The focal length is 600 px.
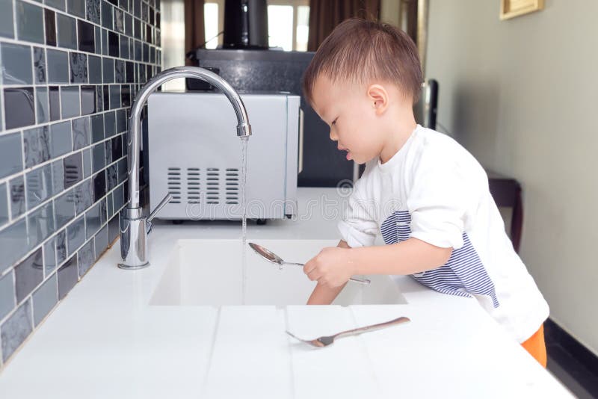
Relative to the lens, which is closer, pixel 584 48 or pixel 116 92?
pixel 116 92

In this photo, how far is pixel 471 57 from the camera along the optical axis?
10.6 feet

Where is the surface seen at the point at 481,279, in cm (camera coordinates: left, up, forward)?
(-28, -12, 92)

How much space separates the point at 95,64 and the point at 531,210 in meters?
1.91

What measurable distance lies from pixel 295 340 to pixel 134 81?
0.85 metres

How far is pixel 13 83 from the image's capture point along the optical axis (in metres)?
0.65

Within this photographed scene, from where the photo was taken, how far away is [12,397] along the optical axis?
1.89ft

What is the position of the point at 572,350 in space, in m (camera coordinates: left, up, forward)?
(-0.96, -0.53, 2.10)

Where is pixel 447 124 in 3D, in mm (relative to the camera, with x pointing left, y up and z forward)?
(-930, 471, 3740)

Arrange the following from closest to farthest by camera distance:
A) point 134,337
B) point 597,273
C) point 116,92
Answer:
point 134,337 < point 116,92 < point 597,273

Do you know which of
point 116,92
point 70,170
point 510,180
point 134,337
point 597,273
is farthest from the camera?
point 510,180

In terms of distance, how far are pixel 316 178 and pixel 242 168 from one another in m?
0.55

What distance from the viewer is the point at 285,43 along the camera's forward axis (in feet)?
19.8

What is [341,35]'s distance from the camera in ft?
3.04

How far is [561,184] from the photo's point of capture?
83.9 inches

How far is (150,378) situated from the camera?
2.02 ft

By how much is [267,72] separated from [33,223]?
43.6 inches

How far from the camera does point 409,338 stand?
2.37ft

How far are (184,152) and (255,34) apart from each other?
0.73 m

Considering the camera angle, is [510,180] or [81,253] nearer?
[81,253]

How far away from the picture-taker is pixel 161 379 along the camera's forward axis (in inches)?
24.1

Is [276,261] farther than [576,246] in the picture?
No

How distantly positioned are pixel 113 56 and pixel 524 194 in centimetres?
185
